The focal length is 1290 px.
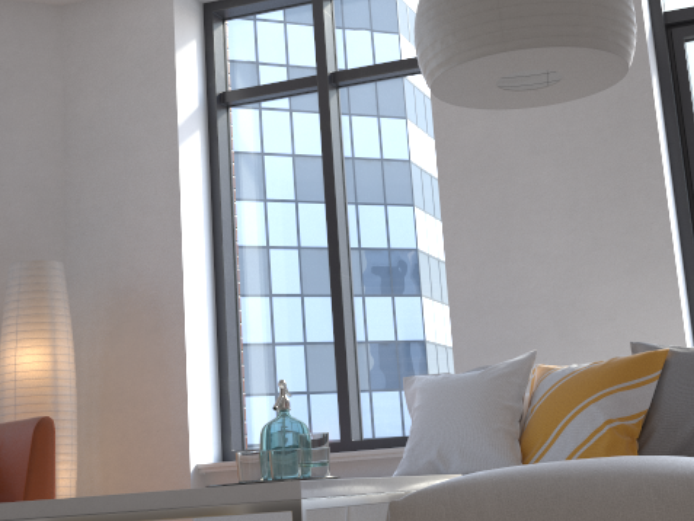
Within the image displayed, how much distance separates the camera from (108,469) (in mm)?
6213

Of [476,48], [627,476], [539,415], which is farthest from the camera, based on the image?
[539,415]

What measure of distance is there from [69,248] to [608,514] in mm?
5273

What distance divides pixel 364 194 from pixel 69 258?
4.94ft

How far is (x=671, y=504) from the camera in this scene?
4.82 ft

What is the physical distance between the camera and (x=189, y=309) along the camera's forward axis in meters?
6.25

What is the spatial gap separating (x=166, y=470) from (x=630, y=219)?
2.43 m

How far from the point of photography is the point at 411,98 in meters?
6.44

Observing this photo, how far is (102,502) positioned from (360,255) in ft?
13.1

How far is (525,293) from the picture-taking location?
5.62 meters

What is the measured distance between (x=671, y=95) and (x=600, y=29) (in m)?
2.78

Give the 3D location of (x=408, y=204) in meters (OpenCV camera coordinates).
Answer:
(0.30, -0.28, 6.37)

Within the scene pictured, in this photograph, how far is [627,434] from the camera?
4.18 metres

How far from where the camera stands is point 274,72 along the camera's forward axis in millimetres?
6733

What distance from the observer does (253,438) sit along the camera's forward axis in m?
6.48

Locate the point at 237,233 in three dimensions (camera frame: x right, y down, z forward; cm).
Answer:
(-56, -14, 667)

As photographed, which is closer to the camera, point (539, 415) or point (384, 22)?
point (539, 415)

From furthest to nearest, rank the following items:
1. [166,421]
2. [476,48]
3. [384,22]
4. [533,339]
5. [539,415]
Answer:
[384,22], [166,421], [533,339], [539,415], [476,48]

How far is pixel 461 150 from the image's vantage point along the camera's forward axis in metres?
5.82

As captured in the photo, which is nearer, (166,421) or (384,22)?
(166,421)

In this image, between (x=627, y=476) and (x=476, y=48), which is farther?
(x=476, y=48)

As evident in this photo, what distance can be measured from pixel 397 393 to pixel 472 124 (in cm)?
136

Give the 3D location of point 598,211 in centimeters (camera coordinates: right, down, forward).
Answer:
(109, -21, 556)
